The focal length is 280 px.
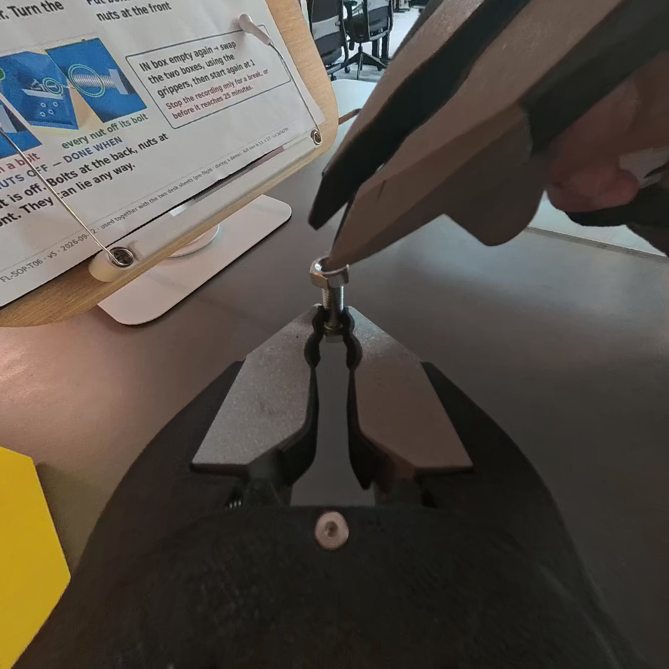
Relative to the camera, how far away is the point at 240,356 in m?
0.228

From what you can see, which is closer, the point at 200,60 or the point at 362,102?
the point at 200,60

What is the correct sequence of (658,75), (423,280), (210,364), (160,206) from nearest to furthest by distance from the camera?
(658,75) < (160,206) < (210,364) < (423,280)

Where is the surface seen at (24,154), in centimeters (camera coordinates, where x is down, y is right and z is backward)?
(-9.4, -16.1, -14.6)

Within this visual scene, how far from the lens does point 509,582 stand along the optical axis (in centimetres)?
4.4

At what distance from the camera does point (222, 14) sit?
0.681 ft

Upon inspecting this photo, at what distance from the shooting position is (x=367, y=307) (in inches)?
9.86

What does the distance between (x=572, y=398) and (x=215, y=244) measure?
351 mm

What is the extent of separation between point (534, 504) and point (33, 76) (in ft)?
0.908

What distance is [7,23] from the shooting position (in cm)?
14.0

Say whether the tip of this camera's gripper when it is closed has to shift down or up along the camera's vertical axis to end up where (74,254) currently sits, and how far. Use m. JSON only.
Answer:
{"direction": "up", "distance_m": 0.030}

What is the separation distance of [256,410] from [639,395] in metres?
0.253

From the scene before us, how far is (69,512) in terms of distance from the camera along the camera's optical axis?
6.68 inches

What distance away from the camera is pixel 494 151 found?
69 mm

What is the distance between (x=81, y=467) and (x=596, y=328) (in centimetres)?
38.7

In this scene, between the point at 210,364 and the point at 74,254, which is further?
the point at 210,364

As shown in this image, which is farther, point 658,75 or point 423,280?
point 423,280

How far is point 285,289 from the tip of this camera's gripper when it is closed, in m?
0.131

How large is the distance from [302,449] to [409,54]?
5.25 inches

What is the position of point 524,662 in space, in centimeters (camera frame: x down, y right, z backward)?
(4.3, 2.5, -3.7)

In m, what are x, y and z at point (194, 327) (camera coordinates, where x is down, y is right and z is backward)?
(-0.006, -0.124, -0.249)

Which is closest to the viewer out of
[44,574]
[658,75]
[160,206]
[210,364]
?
[658,75]

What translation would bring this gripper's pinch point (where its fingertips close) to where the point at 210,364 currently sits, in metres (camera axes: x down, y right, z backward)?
(0.039, -0.100, -0.074)

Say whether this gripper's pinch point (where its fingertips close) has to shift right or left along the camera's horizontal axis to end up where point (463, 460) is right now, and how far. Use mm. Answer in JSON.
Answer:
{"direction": "right", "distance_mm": 30}

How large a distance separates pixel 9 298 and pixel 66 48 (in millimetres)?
141

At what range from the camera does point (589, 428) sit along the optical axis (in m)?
0.179

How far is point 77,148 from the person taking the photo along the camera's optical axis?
0.159m
